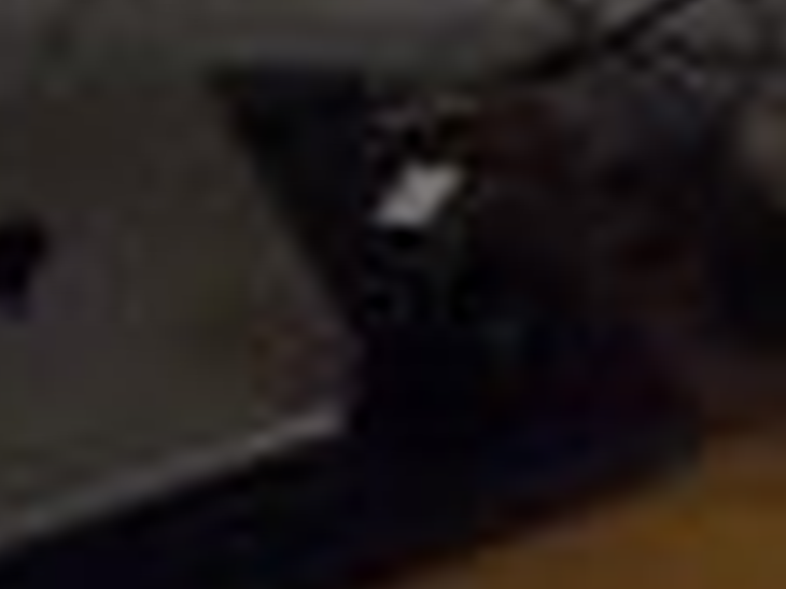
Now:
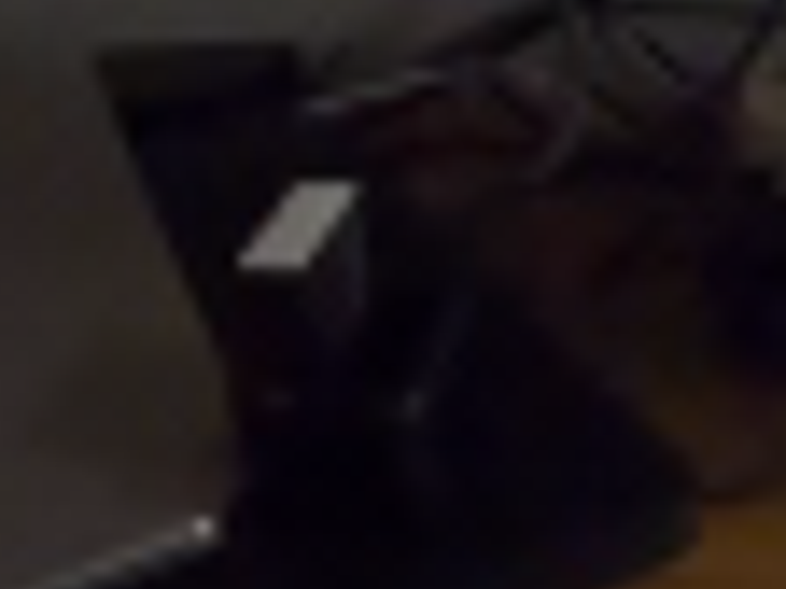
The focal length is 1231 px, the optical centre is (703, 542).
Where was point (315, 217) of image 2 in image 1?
[428, 191]
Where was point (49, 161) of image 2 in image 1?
[172, 149]
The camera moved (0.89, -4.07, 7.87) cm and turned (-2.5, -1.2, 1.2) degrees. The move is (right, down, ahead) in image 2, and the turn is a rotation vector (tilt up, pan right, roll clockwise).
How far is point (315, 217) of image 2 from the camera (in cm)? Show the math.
Match in image 1: (428, 191)
Lens distortion: too large to triangulate
Estimated depth ≈ 22.9 cm
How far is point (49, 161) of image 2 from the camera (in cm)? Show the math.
Match in image 1: (172, 149)
Lens distortion: too large to triangulate
Estimated depth ≈ 31.3 cm
